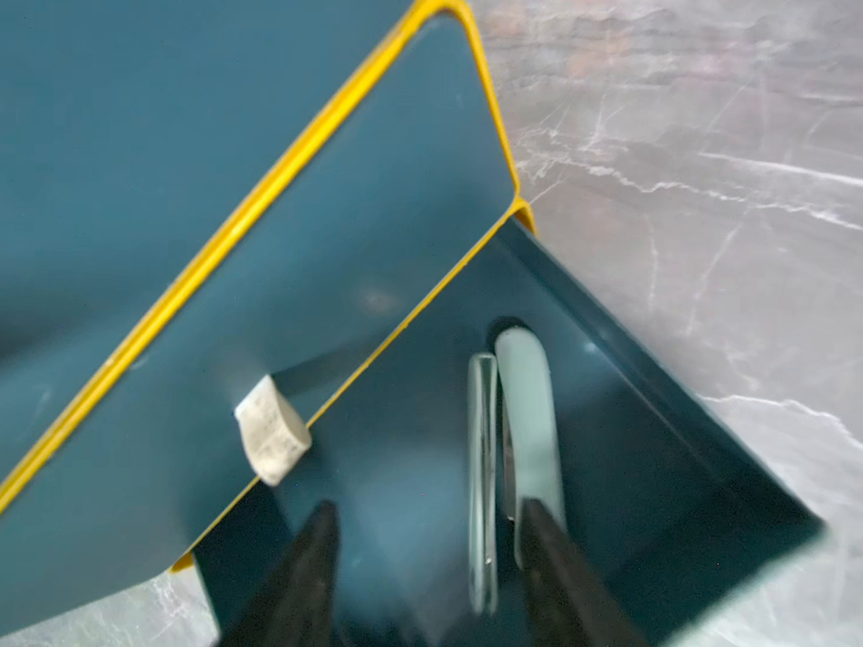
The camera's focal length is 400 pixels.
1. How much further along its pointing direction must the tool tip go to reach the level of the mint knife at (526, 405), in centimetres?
The axial distance from the jaws to the mint knife at (526, 405) is 7.6 centimetres.
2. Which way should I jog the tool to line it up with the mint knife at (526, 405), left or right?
From the hand's current position, the mint knife at (526, 405) is to the right.
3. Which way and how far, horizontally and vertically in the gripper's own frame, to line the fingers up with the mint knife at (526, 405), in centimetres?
To center the mint knife at (526, 405) on the tool axis, the gripper moves 4.1 centimetres to the right and 3.4 centimetres down.
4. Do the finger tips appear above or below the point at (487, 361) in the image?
The finger tips appear below the point at (487, 361) in the image.
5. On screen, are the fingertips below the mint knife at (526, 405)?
Yes.
